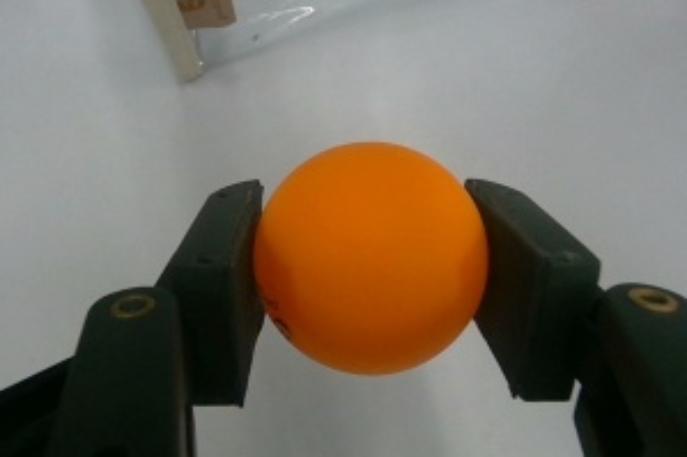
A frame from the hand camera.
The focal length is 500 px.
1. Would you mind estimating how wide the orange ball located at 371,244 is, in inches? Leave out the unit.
1.6
